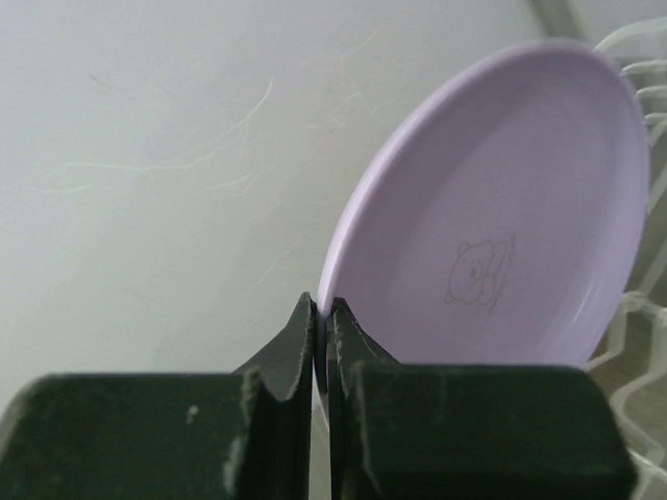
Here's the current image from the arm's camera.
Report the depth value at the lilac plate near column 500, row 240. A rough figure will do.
8 in

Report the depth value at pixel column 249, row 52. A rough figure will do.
15 in

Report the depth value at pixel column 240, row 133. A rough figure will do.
16 in

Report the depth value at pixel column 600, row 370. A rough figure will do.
13 in

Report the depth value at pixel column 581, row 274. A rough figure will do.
9 in

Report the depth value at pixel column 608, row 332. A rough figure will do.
14 in

